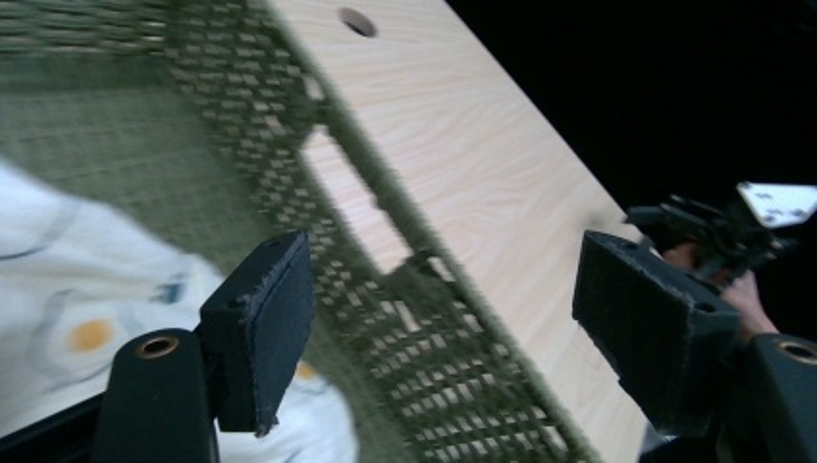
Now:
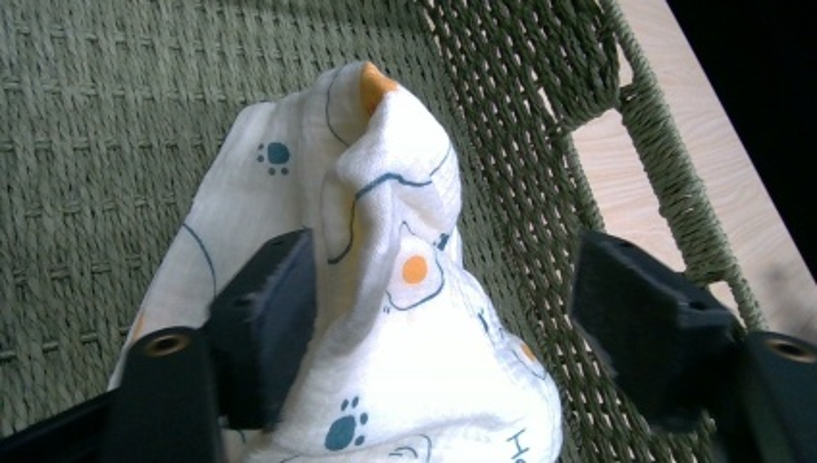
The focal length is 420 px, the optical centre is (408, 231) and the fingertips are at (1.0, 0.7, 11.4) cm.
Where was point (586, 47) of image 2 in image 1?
[282, 70]
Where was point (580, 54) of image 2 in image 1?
[283, 78]
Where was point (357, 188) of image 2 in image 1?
out of view
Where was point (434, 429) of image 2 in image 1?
out of view
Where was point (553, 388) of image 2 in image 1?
[335, 399]
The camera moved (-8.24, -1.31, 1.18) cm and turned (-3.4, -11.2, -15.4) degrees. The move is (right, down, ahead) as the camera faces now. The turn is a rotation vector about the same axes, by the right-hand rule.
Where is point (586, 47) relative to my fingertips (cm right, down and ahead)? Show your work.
Same point in image 1: (282, 70)
Lens distortion: small
Without the rotation = (282, 70) rotated by (3.4, 11.2, 15.4) degrees = (414, 29)
Parallax in x = 414 − 586 = -172 px
Pixels from centre = 414 − 408 = 6 px
Depth = (focal length × move right − pixels from centre × move ahead) / parallax = (420 × (-8.24) − 6 × 1.18) / (-172) = (-3460.8 − 7.08) / (-172) = -3467.88 / (-172) = 20.2 cm
Right of the camera ≈ 8.6 cm
Down from the camera ≈ -9.0 cm
Offset = (right, down, depth) − fingertips = (8.6, -9.0, 20.2) − (1.0, 0.7, 11.4) = (7.6, -9.7, 8.8) cm
Would the fingertips close on that exact spot? no
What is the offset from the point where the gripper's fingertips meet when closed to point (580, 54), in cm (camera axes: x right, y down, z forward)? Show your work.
Same point in image 1: (283, 78)
Lens distortion: small
Without the rotation = (283, 78) rotated by (3.4, 11.2, 15.4) degrees = (413, 37)
Parallax in x = 413 − 580 = -167 px
Pixels from centre = 413 − 408 = 5 px
Depth = (focal length × move right − pixels from centre × move ahead) / parallax = (420 × (-8.24) − 5 × 1.18) / (-167) = (-3460.8 − 5.9) / (-167) = -3466.7 / (-167) = 20.8 cm
Right of the camera = (x − centre x) × depth / focal length = (580 − 408) × 20.8 / 420 = 8.5 cm
Down from the camera = (y − centre y) × depth / focal length = (54 − 231) × 20.8 / 420 = -8.8 cm
Offset = (right, down, depth) − fingertips = (8.5, -8.8, 20.8) − (1.0, 0.7, 11.4) = (7.5, -9.5, 9.4) cm
Would the fingertips close on that exact spot? no
